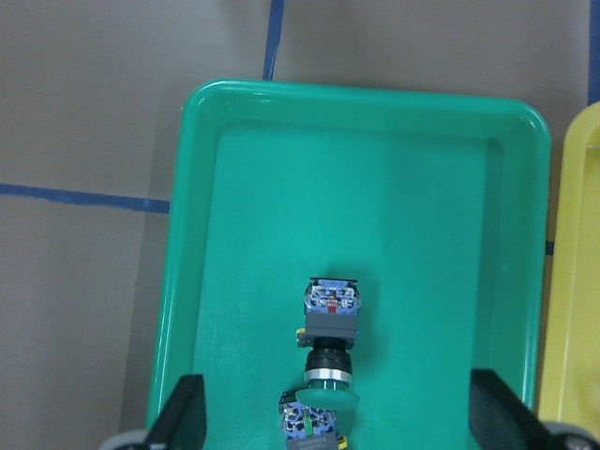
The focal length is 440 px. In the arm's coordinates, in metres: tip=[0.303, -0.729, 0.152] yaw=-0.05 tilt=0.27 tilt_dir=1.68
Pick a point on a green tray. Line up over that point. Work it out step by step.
Green tray: pixel (375, 187)
Going straight down, the gripper lands at: (330, 345)
Error right in the image ≈ 0.037 m
Error up in the image ≈ 0.107 m
Image right, in the arm's axes = (cos(yaw), sin(yaw)) = (cos(-0.05), sin(-0.05)) = (0.999, -0.050)
Image up, in the arm's axes = (-sin(yaw), cos(yaw)) = (0.050, 0.999)
Move = error right × image right + error up × image up = 0.037 × (0.999, -0.050) + 0.107 × (0.050, 0.999) = (0.042, 0.105) m
Target = tip + move = (0.303, -0.729) + (0.042, 0.105) = (0.345, -0.624) m
Length of the move = √(0.042² + 0.105²) = 0.113 m
Already lined up (within 0.02 m)? 0.113 ≥ 0.02, so no
